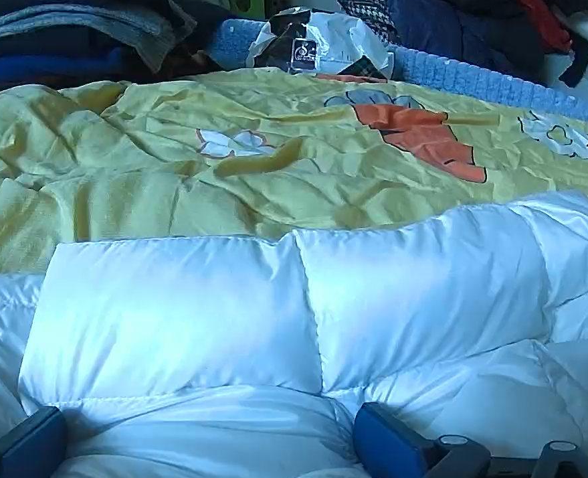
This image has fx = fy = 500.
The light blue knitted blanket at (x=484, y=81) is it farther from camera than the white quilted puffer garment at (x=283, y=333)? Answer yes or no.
Yes.
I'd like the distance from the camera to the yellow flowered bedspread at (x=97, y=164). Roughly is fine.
11 in.
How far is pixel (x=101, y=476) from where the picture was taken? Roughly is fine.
4 in.
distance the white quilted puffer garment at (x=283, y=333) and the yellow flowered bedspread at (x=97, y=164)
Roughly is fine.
8 in.
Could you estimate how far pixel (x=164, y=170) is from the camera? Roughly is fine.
11 in.
